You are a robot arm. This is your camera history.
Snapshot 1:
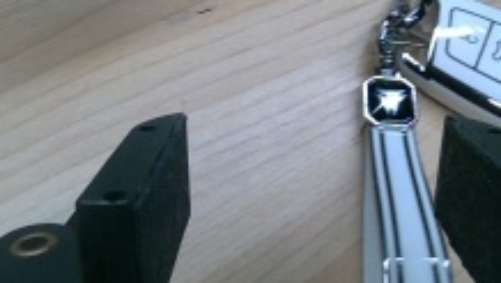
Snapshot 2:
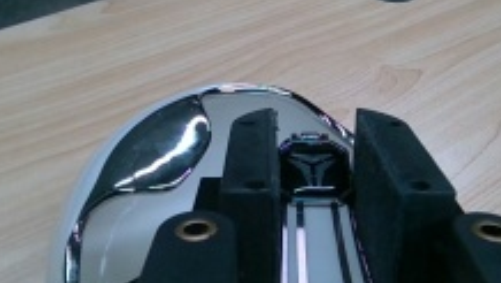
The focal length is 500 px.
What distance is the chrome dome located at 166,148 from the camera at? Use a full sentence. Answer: The chrome dome located at 166,148 appears at a camera distance of 6.5 inches.
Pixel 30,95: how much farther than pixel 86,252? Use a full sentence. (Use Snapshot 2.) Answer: Pixel 30,95 is farther from the camera than pixel 86,252 by 6.7 inches.
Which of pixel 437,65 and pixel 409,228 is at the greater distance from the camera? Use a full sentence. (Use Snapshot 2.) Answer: Ranking pixel 437,65 and pixel 409,228 by depth, the farther comes out as pixel 437,65.
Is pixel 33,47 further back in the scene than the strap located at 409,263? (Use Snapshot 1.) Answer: Yes.
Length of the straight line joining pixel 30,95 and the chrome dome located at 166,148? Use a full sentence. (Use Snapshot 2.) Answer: Measured in 3D, the distance from pixel 30,95 to the chrome dome located at 166,148 is 7.9 inches.
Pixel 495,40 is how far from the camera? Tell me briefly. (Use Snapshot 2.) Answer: The photo places pixel 495,40 at a depth of 14.6 inches.
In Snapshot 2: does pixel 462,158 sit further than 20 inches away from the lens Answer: No.
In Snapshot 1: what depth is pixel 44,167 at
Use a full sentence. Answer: Relative to the camera, pixel 44,167 sits at a depth of 5.7 inches.
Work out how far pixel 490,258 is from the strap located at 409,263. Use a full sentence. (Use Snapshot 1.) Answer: Measured point to point, pixel 490,258 and the strap located at 409,263 are 1.4 inches apart.
